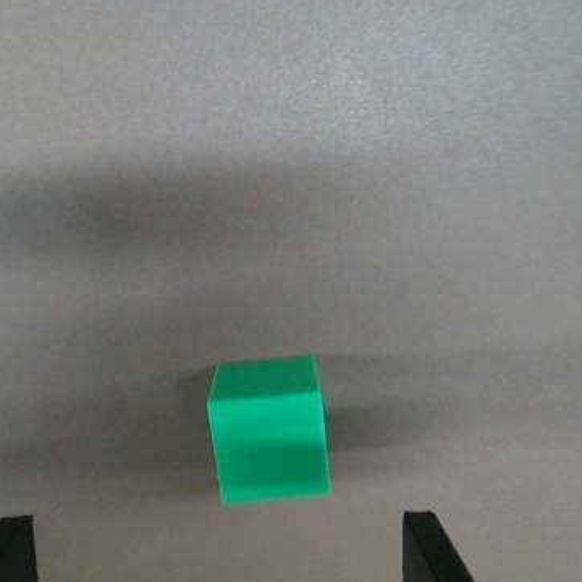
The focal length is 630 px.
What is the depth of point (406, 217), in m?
0.210
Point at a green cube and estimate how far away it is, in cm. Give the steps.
Position in the image: (269, 427)
Opposite edges: (261, 361), (274, 499)
Span in pixels = sqrt((274 - 261)^2 + (499 - 361)^2) = 139 px
Physical span: about 4.6 cm
Depth = focal length * physical span / span in pixels = 630 * 4.6 / 139 = 20.8 cm
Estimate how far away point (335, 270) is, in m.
0.215
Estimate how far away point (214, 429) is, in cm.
19.8
